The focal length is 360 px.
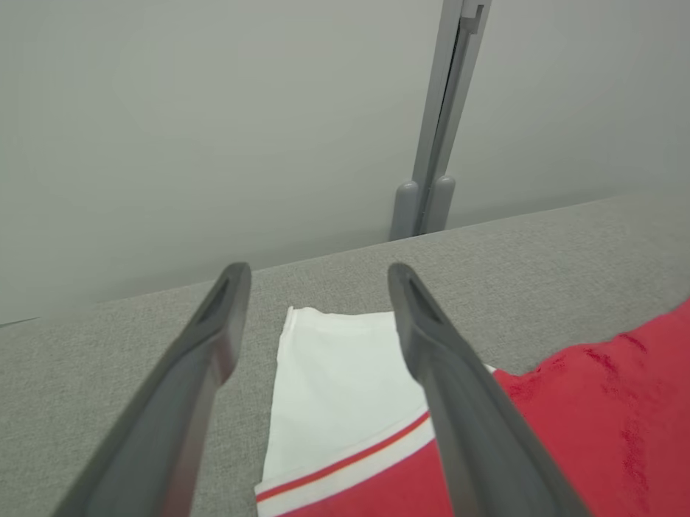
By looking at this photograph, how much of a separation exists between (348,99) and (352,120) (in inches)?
1.23

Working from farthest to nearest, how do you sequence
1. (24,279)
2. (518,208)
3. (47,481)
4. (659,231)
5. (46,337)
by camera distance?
(518,208) → (24,279) → (659,231) → (46,337) → (47,481)

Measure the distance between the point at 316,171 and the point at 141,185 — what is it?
258 millimetres

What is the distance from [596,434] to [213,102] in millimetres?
502

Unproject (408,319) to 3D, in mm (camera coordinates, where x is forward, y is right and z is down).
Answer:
(87, 15, 14)

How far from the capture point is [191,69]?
0.422 m

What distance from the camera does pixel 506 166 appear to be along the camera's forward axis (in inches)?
25.81

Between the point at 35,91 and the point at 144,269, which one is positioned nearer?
the point at 35,91

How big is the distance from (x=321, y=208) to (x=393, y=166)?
0.139 meters

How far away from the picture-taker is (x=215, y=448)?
21.5 centimetres

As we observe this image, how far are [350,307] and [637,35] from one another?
63.2 cm

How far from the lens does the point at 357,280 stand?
31.8cm

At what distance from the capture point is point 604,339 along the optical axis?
10.25 inches

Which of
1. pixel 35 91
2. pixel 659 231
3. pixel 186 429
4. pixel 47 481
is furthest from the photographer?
pixel 35 91

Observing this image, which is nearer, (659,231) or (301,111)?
(659,231)

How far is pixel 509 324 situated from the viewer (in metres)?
0.273

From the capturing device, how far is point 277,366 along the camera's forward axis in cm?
25.3

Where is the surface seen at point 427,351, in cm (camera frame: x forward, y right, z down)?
(7.9, 1.8, 2.0)

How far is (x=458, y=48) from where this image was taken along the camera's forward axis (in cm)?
49.9

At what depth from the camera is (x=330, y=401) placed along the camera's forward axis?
0.764 ft

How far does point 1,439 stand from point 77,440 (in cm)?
5.7

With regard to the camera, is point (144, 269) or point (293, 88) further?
point (144, 269)

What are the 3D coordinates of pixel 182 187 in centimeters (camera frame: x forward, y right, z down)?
(52.8, -24.3, -10.7)
